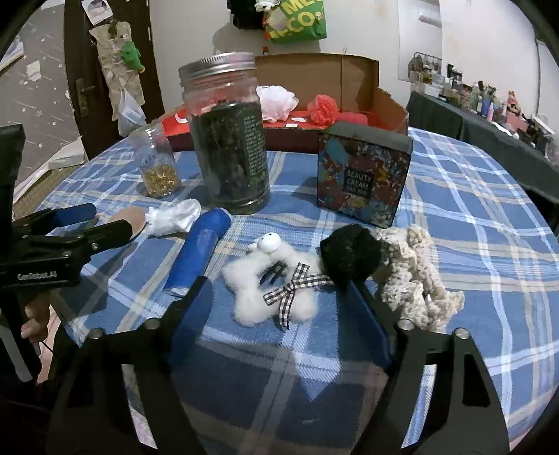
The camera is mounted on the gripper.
The spot at pixel 184,170 appears at a camera distance of 25.3 centimetres.
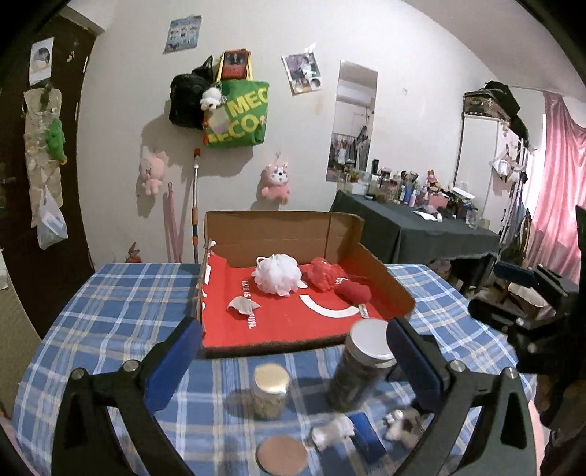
The spot at pixel 418,415 appears at a camera distance of 21.3 centimetres.
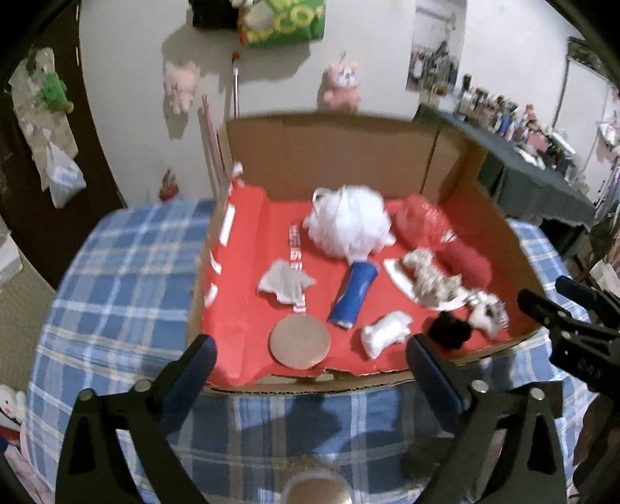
The spot at pixel 265,266 appears at a camera distance of 26.2 centimetres.
